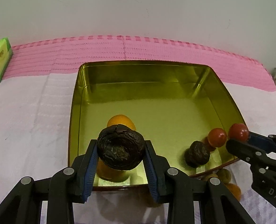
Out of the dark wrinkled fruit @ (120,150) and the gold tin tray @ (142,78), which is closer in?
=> The dark wrinkled fruit.
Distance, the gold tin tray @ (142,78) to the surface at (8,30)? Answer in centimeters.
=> Approximately 43.2 centimeters.
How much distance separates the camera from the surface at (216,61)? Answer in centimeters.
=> Approximately 35.8 centimeters.
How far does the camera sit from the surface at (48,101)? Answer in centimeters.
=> Approximately 20.8 centimeters.
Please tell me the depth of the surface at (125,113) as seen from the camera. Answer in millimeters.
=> Approximately 216 millimeters.
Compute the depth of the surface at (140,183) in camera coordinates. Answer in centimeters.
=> Approximately 16.1 centimeters.
